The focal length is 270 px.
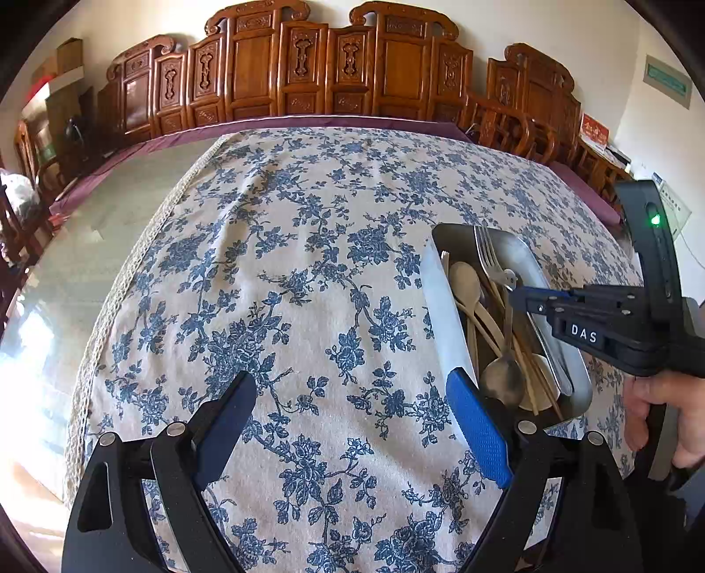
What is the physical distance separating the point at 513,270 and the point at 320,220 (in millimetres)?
248

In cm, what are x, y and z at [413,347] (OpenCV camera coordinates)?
(5.4, 4.2, 23.2)

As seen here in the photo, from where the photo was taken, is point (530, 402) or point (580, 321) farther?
point (530, 402)

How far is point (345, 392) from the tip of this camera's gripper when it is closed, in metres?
0.083

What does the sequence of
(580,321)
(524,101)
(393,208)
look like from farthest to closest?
(524,101), (393,208), (580,321)

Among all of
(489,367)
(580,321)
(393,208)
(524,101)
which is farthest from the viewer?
(524,101)

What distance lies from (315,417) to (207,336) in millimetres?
124

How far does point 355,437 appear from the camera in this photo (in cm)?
18.2

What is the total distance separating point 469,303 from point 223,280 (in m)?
0.247

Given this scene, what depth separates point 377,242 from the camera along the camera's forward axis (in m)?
0.314

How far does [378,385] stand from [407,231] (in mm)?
204

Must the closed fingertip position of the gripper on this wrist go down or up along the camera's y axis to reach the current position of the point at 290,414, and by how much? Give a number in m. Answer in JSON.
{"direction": "down", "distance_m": 0.052}

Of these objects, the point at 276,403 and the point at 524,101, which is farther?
the point at 524,101

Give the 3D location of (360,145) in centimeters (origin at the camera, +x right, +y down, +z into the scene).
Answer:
(1.8, -32.3, 50.3)

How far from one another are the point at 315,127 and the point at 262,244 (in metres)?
0.458

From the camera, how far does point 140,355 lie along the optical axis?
202 millimetres

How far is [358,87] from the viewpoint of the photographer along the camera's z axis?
0.972m

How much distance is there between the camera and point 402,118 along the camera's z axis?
107.4 cm

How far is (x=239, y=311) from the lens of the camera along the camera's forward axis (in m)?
0.242

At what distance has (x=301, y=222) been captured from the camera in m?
0.328

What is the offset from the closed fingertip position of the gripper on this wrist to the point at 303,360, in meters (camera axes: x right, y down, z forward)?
(-0.040, 0.015, 0.089)

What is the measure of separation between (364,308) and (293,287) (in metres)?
0.073

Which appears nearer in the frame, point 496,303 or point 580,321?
point 580,321

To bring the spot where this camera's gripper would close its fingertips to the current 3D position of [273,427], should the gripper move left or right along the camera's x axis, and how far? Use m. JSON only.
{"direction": "left", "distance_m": 0.059}

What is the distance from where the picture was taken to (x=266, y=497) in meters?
0.149

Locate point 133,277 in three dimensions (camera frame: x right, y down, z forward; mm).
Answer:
(-274, -28, 258)

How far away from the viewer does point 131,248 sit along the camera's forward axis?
0.951 feet
